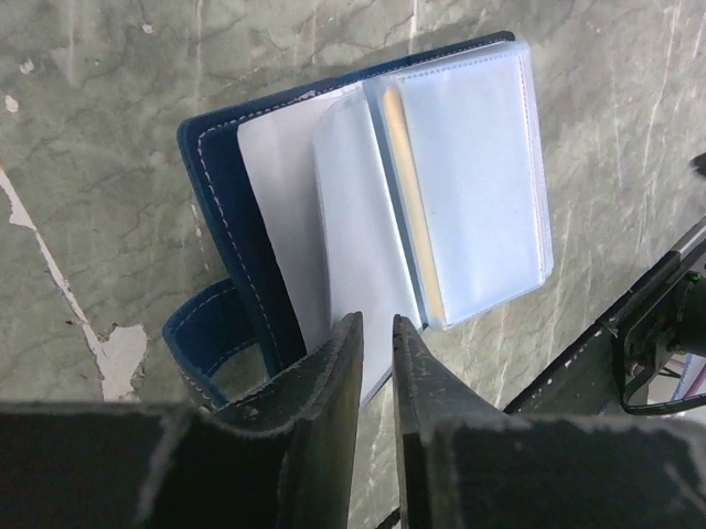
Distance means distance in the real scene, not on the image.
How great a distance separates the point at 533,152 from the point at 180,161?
12.3 centimetres

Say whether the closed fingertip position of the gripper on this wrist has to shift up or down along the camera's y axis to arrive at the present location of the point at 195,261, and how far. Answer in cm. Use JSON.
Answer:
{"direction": "up", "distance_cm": 1.9}

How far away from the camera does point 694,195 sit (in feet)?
1.22

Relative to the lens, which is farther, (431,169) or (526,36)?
(526,36)

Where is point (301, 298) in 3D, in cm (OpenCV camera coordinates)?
(-1.4, 0.9, 13.2)

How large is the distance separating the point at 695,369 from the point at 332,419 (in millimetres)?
499

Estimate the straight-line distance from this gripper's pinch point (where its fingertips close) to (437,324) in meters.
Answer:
0.04

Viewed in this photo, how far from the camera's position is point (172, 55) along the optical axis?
5.13 inches

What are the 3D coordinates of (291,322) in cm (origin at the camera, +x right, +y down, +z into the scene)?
(-1.6, 1.6, 13.2)

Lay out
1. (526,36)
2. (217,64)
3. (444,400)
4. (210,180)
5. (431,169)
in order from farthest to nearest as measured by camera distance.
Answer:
(526,36), (431,169), (217,64), (210,180), (444,400)

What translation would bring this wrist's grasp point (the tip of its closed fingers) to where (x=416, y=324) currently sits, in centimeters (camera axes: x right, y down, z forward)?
(1.7, 0.5, 3.2)

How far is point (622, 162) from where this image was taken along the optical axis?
0.29 m

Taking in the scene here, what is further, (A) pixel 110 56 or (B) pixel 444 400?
(A) pixel 110 56

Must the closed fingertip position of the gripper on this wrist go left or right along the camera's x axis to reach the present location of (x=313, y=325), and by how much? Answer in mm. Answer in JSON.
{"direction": "left", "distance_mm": 19}

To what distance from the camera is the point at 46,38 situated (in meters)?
0.12

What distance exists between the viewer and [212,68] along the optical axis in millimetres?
137

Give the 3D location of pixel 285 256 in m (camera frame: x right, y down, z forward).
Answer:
(-0.017, -0.002, 0.127)

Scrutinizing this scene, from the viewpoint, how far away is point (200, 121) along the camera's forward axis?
0.11 m

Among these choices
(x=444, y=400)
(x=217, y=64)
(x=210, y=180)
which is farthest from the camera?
(x=217, y=64)

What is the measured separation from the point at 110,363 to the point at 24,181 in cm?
5.1

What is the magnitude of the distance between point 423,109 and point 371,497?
0.526 ft

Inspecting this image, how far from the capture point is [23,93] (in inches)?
4.51

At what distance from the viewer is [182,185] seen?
13.8 cm

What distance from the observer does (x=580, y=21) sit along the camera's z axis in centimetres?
23.4

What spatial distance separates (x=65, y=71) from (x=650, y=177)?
1.106 feet

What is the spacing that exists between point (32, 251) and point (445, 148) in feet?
0.40

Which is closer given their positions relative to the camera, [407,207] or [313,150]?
[313,150]
